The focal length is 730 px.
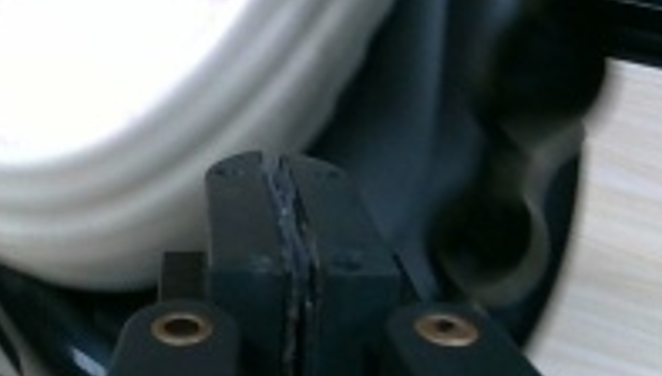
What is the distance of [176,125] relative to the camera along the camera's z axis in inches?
4.55

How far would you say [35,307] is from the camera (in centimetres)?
13.2

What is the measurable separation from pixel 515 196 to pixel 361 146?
58 millimetres

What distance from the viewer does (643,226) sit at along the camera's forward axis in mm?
349

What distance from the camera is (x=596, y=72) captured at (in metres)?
0.092

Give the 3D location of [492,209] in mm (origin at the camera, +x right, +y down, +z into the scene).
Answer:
(22, 3, 107)

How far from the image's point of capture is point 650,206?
14.17 inches

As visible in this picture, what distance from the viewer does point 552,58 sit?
0.297 feet

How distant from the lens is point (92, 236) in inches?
4.88

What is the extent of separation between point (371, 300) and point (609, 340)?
0.244 meters

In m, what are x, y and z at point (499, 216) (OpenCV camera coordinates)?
(0.023, 0.004, 0.107)

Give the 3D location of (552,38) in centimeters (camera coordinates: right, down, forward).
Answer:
(2.5, -1.7, 8.9)

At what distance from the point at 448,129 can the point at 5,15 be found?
0.313 feet

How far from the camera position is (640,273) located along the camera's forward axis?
326 mm

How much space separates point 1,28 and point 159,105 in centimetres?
5.0

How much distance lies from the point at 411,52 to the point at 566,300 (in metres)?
0.177

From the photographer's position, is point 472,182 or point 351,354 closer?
point 351,354

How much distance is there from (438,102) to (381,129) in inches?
0.54

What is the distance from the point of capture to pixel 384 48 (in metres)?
0.166
